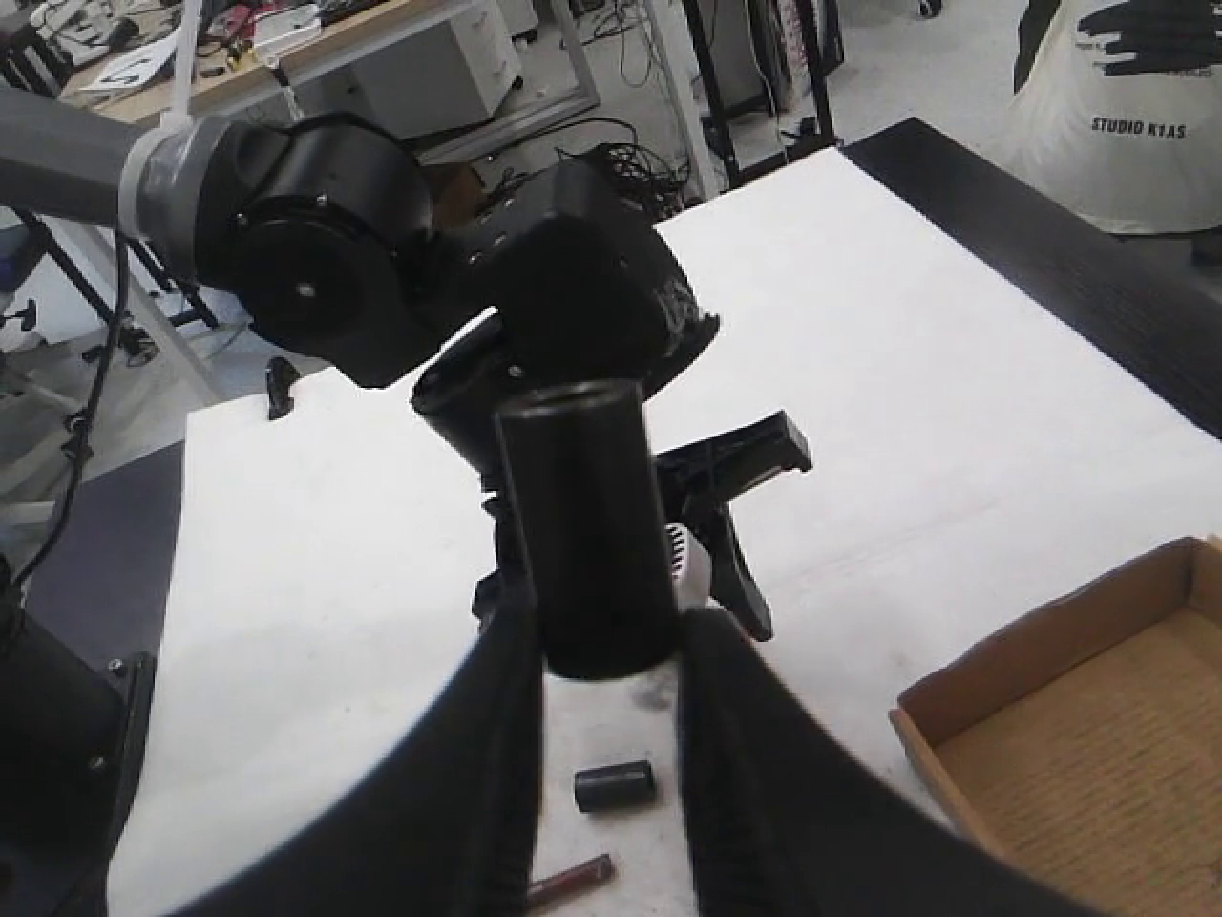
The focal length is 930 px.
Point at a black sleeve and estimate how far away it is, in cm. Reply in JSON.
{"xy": [583, 505], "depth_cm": 10.9}
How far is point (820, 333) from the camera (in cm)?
62.3
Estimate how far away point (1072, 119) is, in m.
1.40
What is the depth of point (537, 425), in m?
0.11
